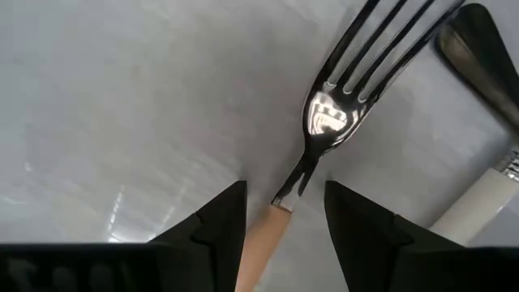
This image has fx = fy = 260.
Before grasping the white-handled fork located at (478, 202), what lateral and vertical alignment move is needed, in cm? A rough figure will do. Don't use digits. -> Eight centimetres to the right, then zero centimetres down
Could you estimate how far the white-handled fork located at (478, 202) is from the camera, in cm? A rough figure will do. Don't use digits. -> Eleven centimetres
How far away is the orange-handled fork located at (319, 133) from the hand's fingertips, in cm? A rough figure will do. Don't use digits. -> Three centimetres
